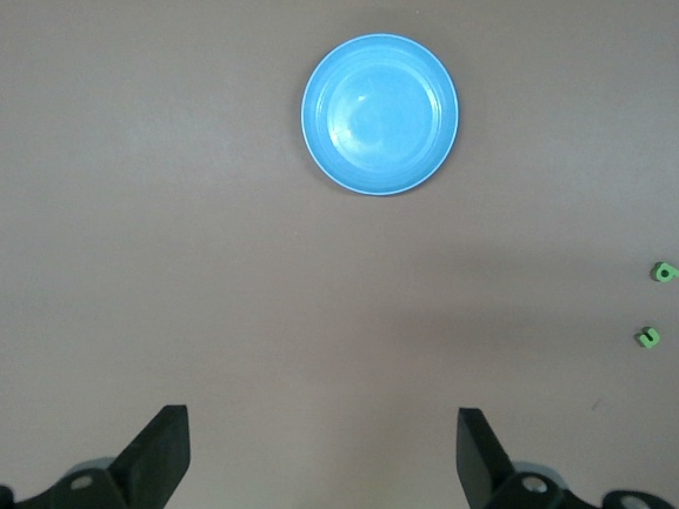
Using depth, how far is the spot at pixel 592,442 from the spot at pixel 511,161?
It comes to 43.2 cm.
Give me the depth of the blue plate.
60.0 cm from the camera.
